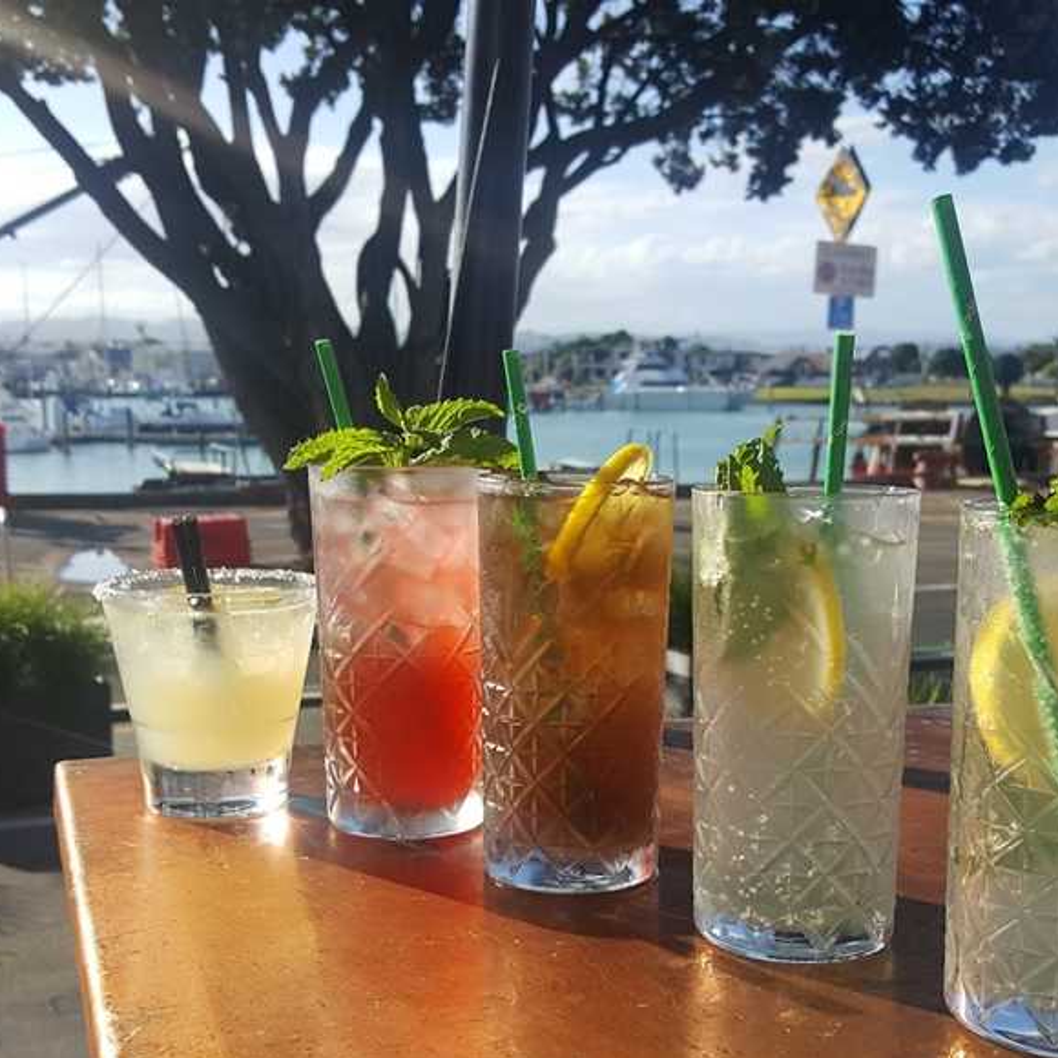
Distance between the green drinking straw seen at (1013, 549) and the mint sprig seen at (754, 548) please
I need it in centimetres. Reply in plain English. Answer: Measured point to point, the green drinking straw seen at (1013, 549) and the mint sprig seen at (754, 548) are 8.9 centimetres apart.
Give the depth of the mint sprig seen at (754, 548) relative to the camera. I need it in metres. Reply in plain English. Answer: The distance between the lens and the mint sprig seen at (754, 548) is 0.629 metres.
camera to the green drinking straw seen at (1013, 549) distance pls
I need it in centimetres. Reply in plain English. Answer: From the lens, the green drinking straw seen at (1013, 549) is about 56.9 centimetres away.
